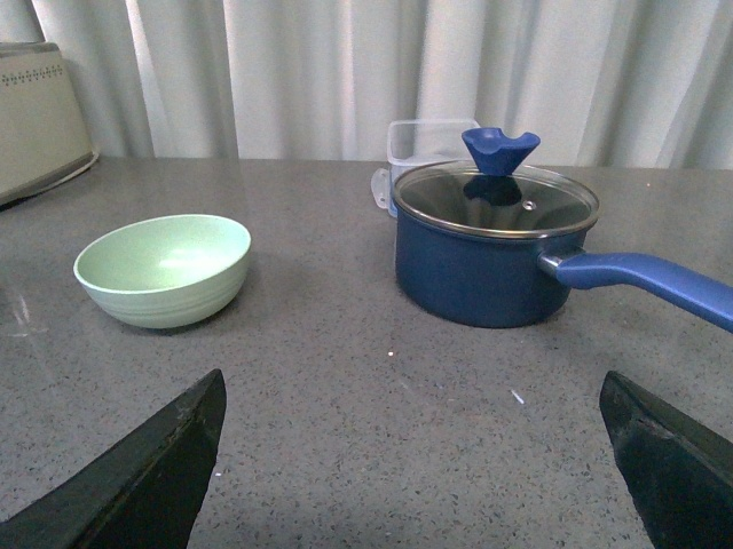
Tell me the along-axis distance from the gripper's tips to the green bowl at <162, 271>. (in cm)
29.3 centimetres.
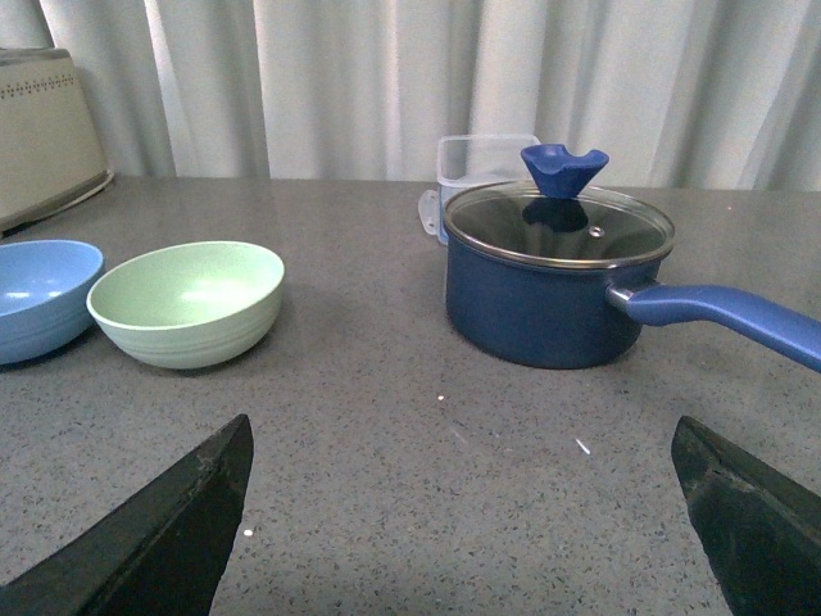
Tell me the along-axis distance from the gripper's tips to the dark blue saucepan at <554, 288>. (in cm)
22.0 centimetres.
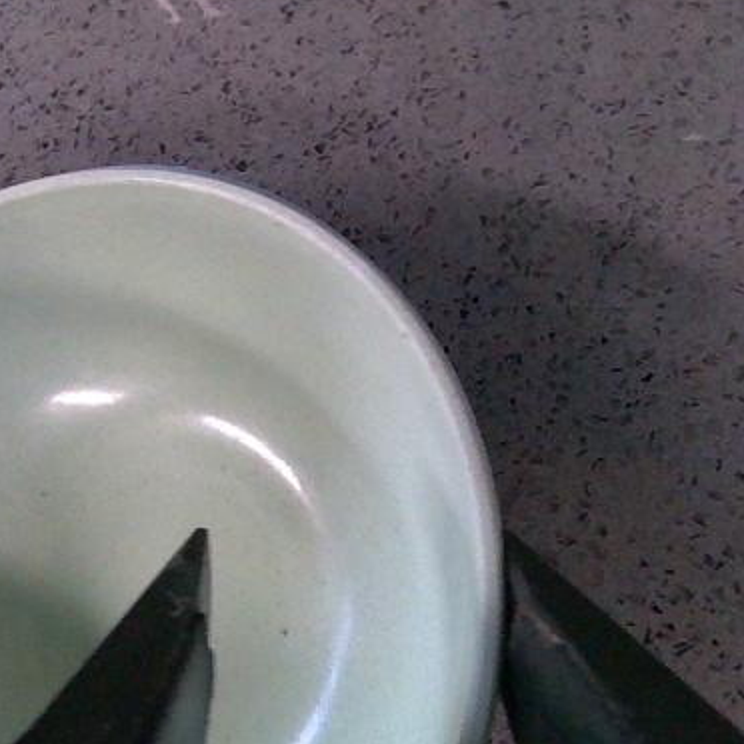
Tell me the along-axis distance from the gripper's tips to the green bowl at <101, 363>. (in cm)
6.6 centimetres.
